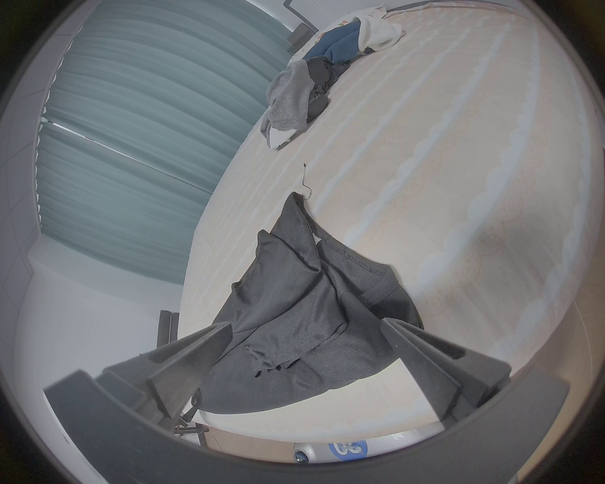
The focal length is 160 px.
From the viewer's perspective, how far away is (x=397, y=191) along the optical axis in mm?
134

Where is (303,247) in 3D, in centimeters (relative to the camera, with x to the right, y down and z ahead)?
(0.2, 0.7, 19.3)

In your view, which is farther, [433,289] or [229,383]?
[229,383]

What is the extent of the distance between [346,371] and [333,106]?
0.42 m

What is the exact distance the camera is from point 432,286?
9.3cm

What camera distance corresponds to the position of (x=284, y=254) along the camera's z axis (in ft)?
0.70

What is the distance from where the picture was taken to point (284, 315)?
178 millimetres

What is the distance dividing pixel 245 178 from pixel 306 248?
0.49 meters

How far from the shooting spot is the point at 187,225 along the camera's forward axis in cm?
166.6

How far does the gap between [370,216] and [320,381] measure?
16.2cm

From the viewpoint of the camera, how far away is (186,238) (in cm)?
176.4

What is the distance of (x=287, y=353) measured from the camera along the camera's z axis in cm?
14.9

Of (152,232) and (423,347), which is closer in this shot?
(423,347)

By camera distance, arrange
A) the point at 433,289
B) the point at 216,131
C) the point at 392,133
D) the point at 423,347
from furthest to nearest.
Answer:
1. the point at 216,131
2. the point at 392,133
3. the point at 433,289
4. the point at 423,347

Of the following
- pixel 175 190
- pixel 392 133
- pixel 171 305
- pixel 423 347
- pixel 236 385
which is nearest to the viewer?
pixel 423 347

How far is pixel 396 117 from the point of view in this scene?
0.15 meters

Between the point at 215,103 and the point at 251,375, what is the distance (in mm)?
1718

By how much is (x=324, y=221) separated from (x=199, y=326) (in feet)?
1.82

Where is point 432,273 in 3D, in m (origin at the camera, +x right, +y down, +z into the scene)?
(0.093, 0.022, 0.096)

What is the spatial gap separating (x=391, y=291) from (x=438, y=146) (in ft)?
0.46

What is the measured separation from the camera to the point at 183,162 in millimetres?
1231

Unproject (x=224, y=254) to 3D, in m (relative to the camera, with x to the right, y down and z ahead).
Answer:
(-0.224, 0.036, 0.445)

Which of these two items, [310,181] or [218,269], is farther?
[218,269]
